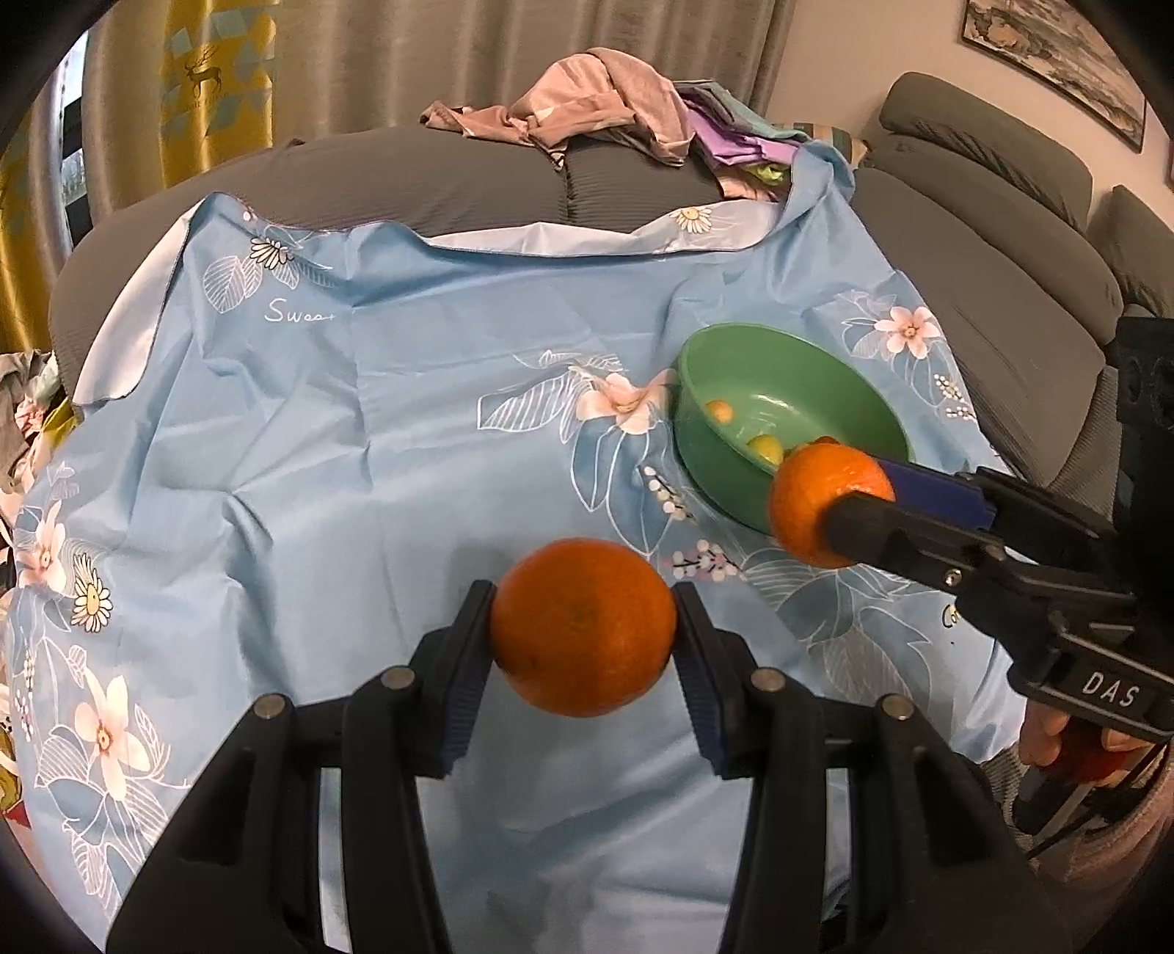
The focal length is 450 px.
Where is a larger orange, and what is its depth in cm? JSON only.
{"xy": [580, 617], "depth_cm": 9.1}
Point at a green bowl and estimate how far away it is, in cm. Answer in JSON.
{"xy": [789, 389], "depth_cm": 40.3}
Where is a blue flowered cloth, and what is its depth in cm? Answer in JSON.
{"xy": [323, 432], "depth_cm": 28.3}
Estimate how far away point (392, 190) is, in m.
0.419
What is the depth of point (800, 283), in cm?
63.9
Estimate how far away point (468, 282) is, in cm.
51.5
